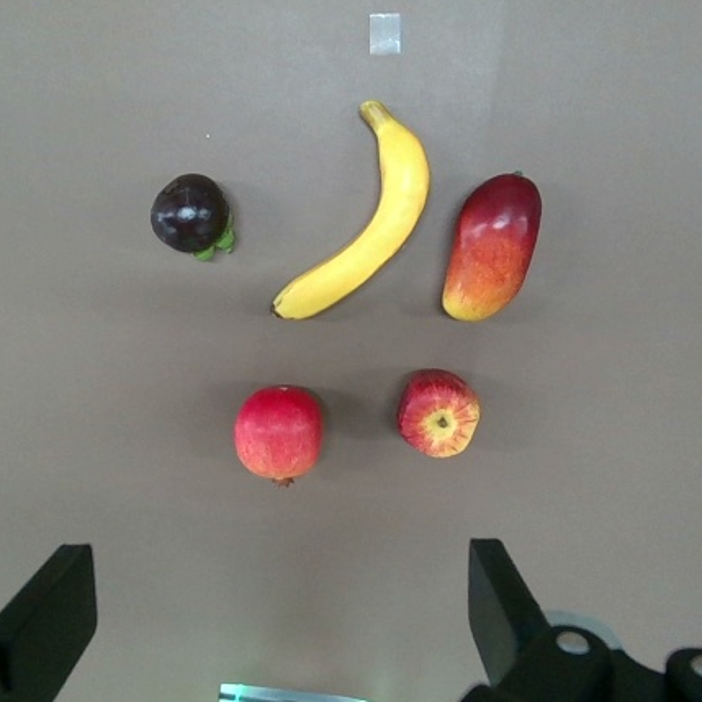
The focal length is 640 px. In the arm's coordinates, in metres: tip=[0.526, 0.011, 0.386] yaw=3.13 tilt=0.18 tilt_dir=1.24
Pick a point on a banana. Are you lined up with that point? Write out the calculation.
Banana: pixel (323, 285)
Spot straight below the gripper: (337, 280)
Error right in the image ≈ -0.011 m
Error up in the image ≈ -0.004 m
Image right, in the arm's axes = (cos(yaw), sin(yaw)) = (cos(3.13), sin(3.13)) = (-1.000, 0.012)
Image up, in the arm's axes = (-sin(yaw), cos(yaw)) = (-0.012, -1.000)
Move = error right × image right + error up × image up = -0.011 × (-1.000, 0.012) + (-0.004) × (-0.012, -1.000) = (0.011, 0.004) m
Goal = tip + move = (0.526, 0.011) + (0.011, 0.004) = (0.537, 0.015) m
Length of the move = √(0.011² + 0.004²) = 0.012 m
Lined up (within 0.02 m)? 0.012 < 0.02, so yes
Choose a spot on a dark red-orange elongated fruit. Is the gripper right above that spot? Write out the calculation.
Dark red-orange elongated fruit: pixel (496, 226)
Spot straight below the gripper: (337, 280)
Error right in the image ≈ 0.121 m
Error up in the image ≈ 0.044 m
Image right, in the arm's axes = (cos(yaw), sin(yaw)) = (cos(3.13), sin(3.13)) = (-1.000, 0.012)
Image up, in the arm's axes = (-sin(yaw), cos(yaw)) = (-0.012, -1.000)
Move = error right × image right + error up × image up = 0.121 × (-1.000, 0.012) + 0.044 × (-0.012, -1.000) = (-0.122, -0.043) m
Goal = tip + move = (0.526, 0.011) + (-0.122, -0.043) = (0.404, -0.032) m
Length of the move = √((-0.122)² + (-0.043)²) = 0.129 m
Lined up (within 0.02 m)? 0.129 ≥ 0.02, so no
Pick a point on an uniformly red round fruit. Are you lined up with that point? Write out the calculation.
Uniformly red round fruit: pixel (279, 427)
Spot straight below the gripper: (337, 280)
Error right in the image ≈ -0.048 m
Error up in the image ≈ -0.117 m
Image right, in the arm's axes = (cos(yaw), sin(yaw)) = (cos(3.13), sin(3.13)) = (-1.000, 0.012)
Image up, in the arm's axes = (-sin(yaw), cos(yaw)) = (-0.012, -1.000)
Move = error right × image right + error up × image up = -0.048 × (-1.000, 0.012) + (-0.117) × (-0.012, -1.000) = (0.049, 0.116) m
Goal = tip + move = (0.526, 0.011) + (0.049, 0.116) = (0.575, 0.127) m
Length of the move = √(0.049² + 0.116²) = 0.126 m
Lined up (within 0.02 m)? 0.126 ≥ 0.02, so no
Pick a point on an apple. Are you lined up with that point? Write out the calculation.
Apple: pixel (439, 411)
Spot straight below the gripper: (337, 280)
Error right in the image ≈ 0.082 m
Error up in the image ≈ -0.103 m
Image right, in the arm's axes = (cos(yaw), sin(yaw)) = (cos(3.13), sin(3.13)) = (-1.000, 0.012)
Image up, in the arm's axes = (-sin(yaw), cos(yaw)) = (-0.012, -1.000)
Move = error right × image right + error up × image up = 0.082 × (-1.000, 0.012) + (-0.103) × (-0.012, -1.000) = (-0.081, 0.104) m
Goal = tip + move = (0.526, 0.011) + (-0.081, 0.104) = (0.445, 0.115) m
Length of the move = √((-0.081)² + 0.104²) = 0.132 m
Lined up (within 0.02 m)? 0.132 ≥ 0.02, so no
